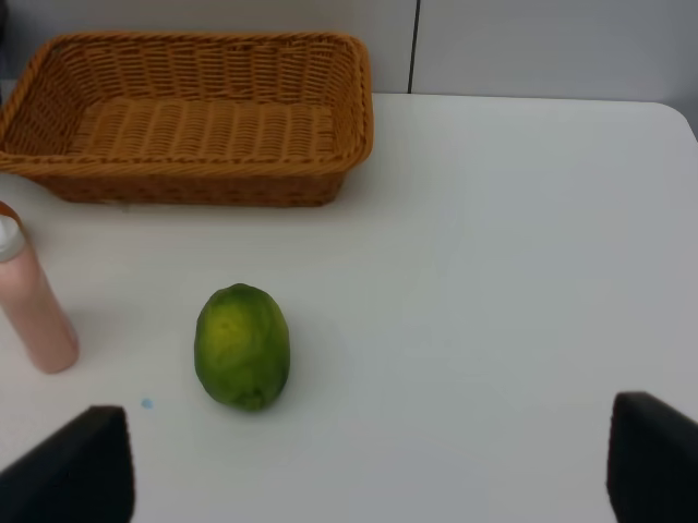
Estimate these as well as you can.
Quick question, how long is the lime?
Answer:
8.0 cm
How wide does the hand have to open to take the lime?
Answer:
5.6 cm
